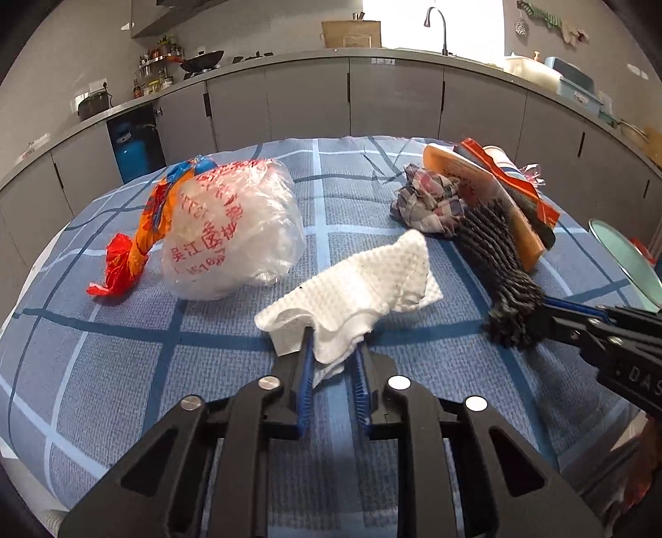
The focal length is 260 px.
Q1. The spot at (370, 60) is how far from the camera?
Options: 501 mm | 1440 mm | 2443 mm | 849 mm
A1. 849 mm

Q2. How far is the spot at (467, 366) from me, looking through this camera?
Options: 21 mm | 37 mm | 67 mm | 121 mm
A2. 121 mm

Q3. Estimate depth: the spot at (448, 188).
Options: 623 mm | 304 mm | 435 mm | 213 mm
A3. 213 mm

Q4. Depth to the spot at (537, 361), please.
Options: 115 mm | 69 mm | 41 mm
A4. 115 mm

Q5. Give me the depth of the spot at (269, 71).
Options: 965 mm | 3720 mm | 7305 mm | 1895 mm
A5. 965 mm

